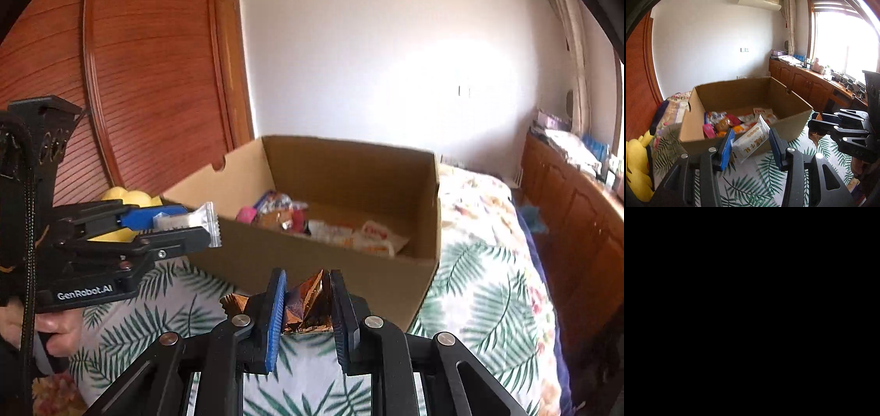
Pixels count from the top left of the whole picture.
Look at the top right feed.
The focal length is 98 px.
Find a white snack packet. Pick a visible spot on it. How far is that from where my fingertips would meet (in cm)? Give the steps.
Where the fingertips would meet: at (752, 131), depth ≈ 13.1 cm
White snack packet: at (751, 141), depth ≈ 10.7 cm
Ahead = object depth - fingertip depth = 10.7 - 13.1 = -2.4 cm
Right of the fingertips ≈ -0.1 cm
Down from the fingertips ≈ 0.7 cm
Total distance = sqrt(ahead^2 + right^2 + down^2) = sqrt((-2.4)^2 + (-0.1)^2 + 0.7^2) = 2.5 cm
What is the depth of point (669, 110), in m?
0.663
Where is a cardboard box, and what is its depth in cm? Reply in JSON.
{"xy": [792, 126], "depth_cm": 21.2}
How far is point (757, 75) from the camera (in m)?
2.174
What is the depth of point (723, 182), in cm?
16.8
